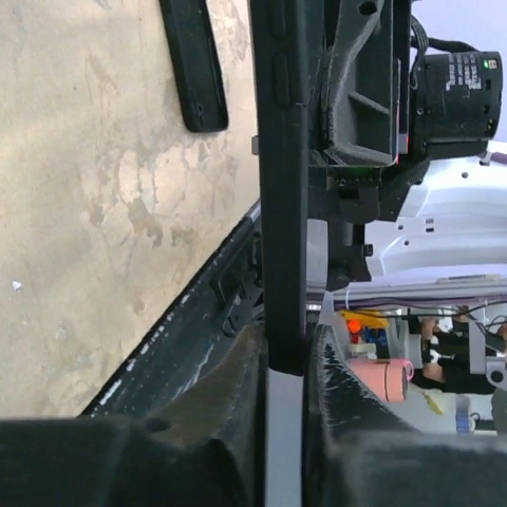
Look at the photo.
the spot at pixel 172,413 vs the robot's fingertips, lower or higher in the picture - Lower
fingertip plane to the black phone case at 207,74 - 38 cm
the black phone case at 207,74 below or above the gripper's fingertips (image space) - Above
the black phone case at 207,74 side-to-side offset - Left by 11 cm
